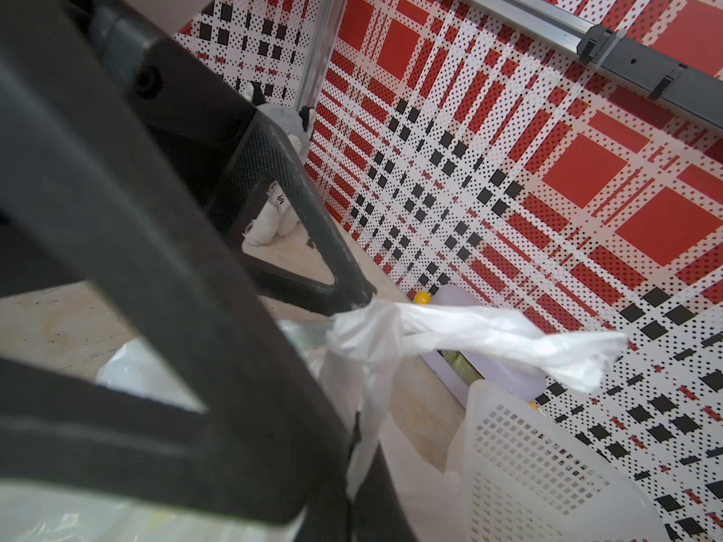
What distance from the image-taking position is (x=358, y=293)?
0.124 m

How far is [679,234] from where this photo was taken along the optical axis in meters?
0.392

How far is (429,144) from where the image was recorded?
564 mm

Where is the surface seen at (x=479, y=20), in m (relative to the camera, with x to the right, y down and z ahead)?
(0.177, -0.353, 0.460)

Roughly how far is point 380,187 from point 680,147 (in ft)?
1.458

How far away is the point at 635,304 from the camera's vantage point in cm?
44.0

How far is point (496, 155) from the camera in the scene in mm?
500

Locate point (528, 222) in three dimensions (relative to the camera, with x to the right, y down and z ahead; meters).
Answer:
(0.267, -0.073, 0.499)

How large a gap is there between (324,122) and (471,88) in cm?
34.0

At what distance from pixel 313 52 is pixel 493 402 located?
0.686 m

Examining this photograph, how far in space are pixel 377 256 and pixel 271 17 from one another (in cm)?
48.1

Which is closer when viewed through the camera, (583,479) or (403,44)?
(583,479)

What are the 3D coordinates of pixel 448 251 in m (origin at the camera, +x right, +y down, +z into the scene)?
(0.171, -0.036, 0.603)

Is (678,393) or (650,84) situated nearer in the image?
(650,84)

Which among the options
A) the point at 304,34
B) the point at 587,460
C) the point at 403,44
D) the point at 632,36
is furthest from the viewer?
the point at 304,34

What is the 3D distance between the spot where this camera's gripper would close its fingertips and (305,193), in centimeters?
8.5

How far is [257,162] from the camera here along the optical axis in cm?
12.1

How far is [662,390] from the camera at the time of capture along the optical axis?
446mm

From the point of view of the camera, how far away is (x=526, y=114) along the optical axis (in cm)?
45.8

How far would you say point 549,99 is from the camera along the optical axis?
43.5cm

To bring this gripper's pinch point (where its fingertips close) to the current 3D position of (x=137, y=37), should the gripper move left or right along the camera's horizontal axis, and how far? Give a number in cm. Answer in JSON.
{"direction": "left", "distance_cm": 5.1}

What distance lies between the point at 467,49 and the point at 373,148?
230 mm

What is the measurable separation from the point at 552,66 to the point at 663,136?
0.515ft

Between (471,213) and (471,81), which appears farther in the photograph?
(471,213)

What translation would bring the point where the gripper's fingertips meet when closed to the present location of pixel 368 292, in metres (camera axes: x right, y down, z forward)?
(0.006, -0.041, 0.030)

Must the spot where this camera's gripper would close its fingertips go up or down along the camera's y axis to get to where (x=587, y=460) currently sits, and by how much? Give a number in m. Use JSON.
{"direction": "down", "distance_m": 0.180}

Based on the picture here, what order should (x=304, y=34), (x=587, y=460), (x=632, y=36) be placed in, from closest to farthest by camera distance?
(x=632, y=36) < (x=587, y=460) < (x=304, y=34)
